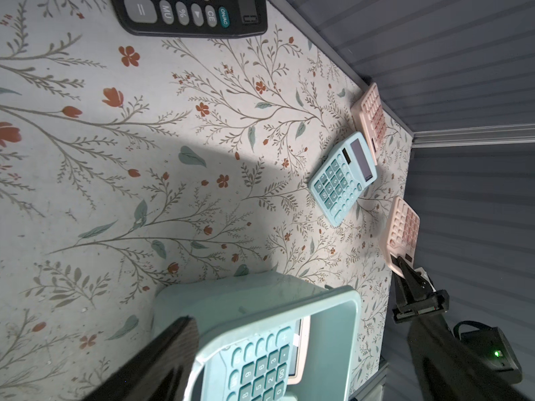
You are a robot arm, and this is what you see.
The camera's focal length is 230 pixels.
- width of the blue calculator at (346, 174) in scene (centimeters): 15.0
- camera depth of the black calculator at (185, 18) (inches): 8.7
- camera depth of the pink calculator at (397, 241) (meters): 0.445
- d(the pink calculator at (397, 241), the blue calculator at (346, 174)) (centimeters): 16.1
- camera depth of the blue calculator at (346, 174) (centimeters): 43.5
